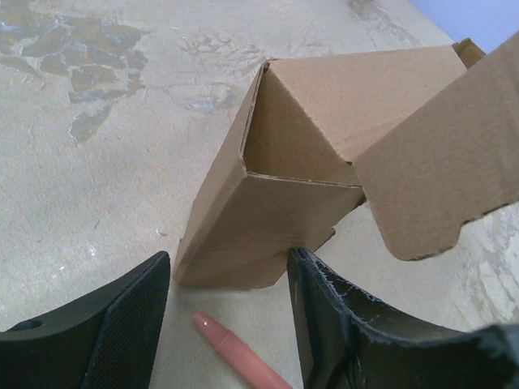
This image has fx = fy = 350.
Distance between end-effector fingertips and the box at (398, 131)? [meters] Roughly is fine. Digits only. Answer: 0.08
